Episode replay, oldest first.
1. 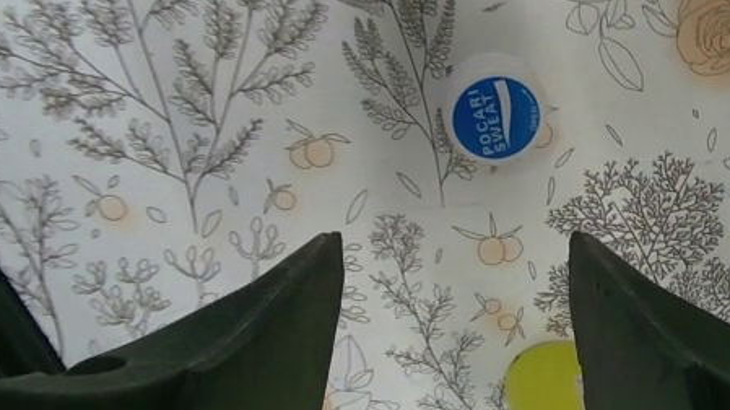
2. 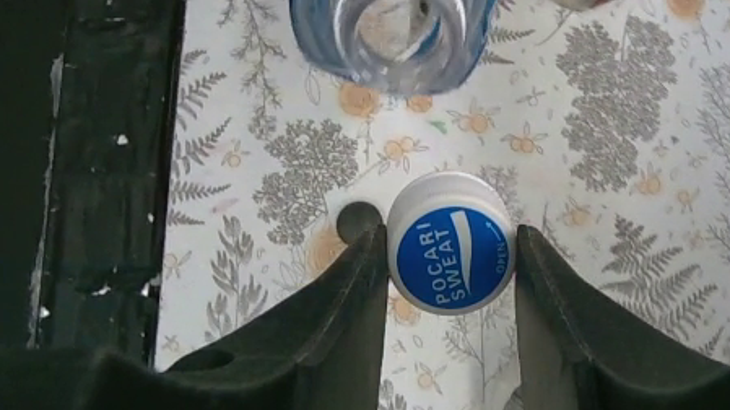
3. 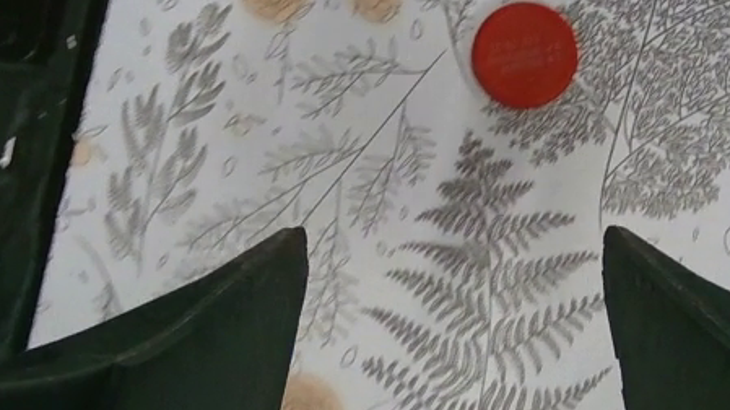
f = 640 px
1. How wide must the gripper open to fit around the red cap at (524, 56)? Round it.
Approximately 4 centimetres
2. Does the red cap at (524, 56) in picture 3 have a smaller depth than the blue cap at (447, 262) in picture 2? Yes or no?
No
